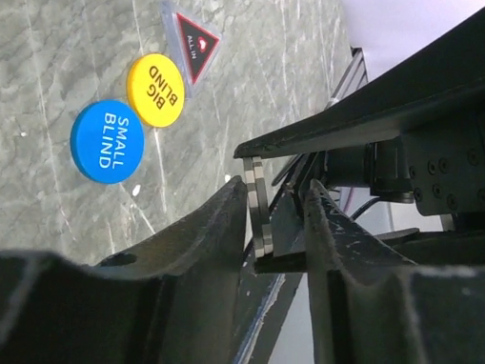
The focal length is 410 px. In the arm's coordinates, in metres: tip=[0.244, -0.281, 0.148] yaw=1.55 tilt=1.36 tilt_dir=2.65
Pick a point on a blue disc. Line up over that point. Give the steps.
Blue disc: pixel (107, 139)
Where the gripper would land: (275, 186)
Offset right in the picture ~ 0.035 m (measured parallel to the ground, though from here the point appears left of the landing spot)
Offset up in the picture ~ 0.031 m
Picture right, in the arm's axes = (cos(yaw), sin(yaw)) = (cos(1.55), sin(1.55)) = (0.021, 1.000)
Picture up, in the arm's axes = (-sin(yaw), cos(yaw)) = (-1.000, 0.021)
Move = offset right * picture right + offset up * picture up = 0.035 * (0.021, 1.000) + 0.031 * (-1.000, 0.021) = (-0.030, 0.036) m
New position = tip + move = (0.244, -0.281) + (-0.030, 0.036) = (0.214, -0.245) m
Distance to move = sqrt((-0.030)**2 + 0.036**2) = 0.047 m
Lined up to begin with (within 0.02 m)? 0.047 >= 0.02, so no
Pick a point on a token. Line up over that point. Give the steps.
Token: pixel (154, 85)
Where the gripper would land: (275, 186)
Offset right in the picture ~ 0.068 m (measured parallel to the ground, though from here the point appears left of the landing spot)
Offset up in the picture ~ 0.073 m
Picture right, in the arm's axes = (cos(yaw), sin(yaw)) = (cos(1.55), sin(1.55)) = (0.021, 1.000)
Picture up, in the arm's axes = (-sin(yaw), cos(yaw)) = (-1.000, 0.021)
Move = offset right * picture right + offset up * picture up = 0.068 * (0.021, 1.000) + 0.073 * (-1.000, 0.021) = (-0.072, 0.070) m
New position = tip + move = (0.244, -0.281) + (-0.072, 0.070) = (0.172, -0.211) m
Distance to move = sqrt((-0.072)**2 + 0.070**2) = 0.100 m
Lined up to begin with (within 0.02 m)? 0.100 >= 0.02, so no
